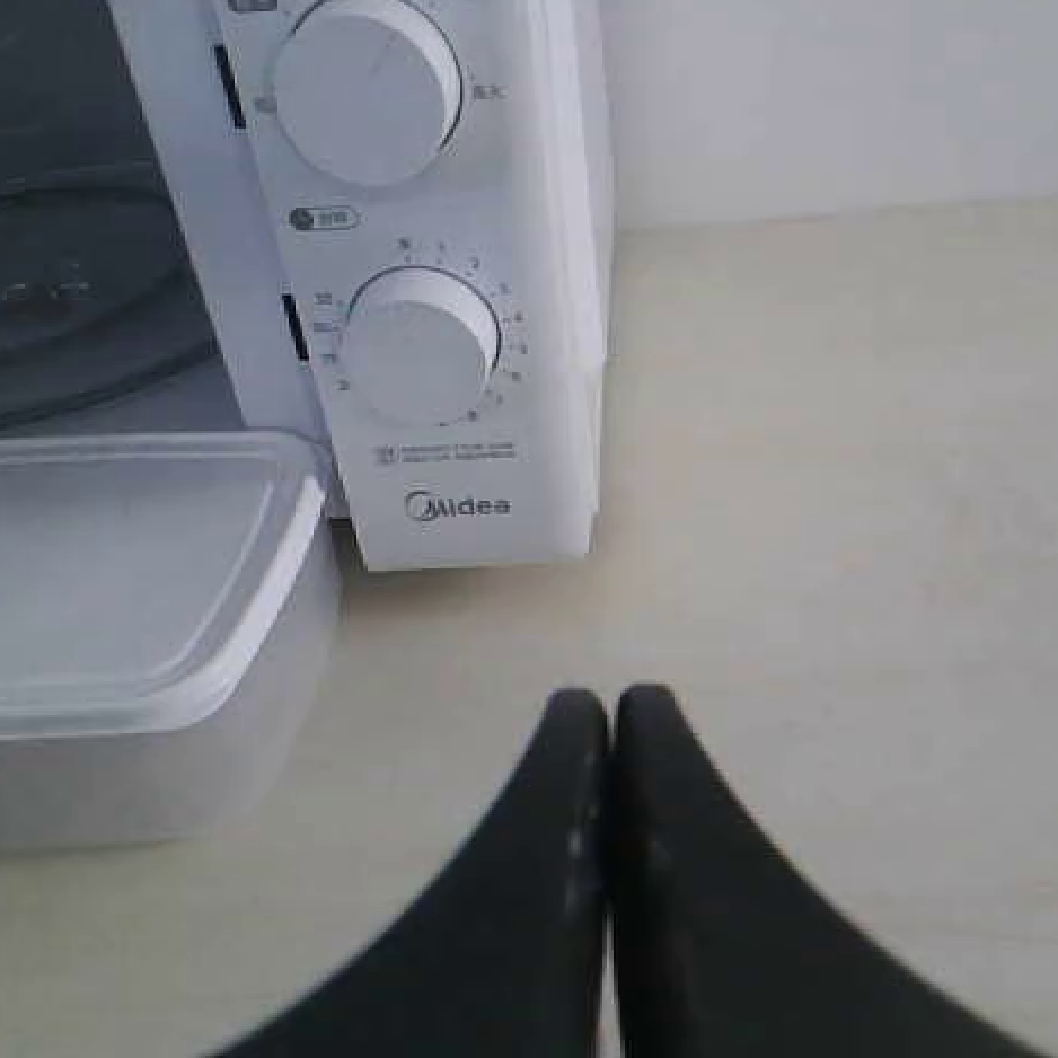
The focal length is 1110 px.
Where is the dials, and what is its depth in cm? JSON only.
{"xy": [422, 344], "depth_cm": 32.6}
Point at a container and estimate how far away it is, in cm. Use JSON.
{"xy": [91, 619], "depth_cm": 31.2}
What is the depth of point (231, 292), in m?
0.329
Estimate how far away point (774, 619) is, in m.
0.384
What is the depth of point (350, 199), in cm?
31.1
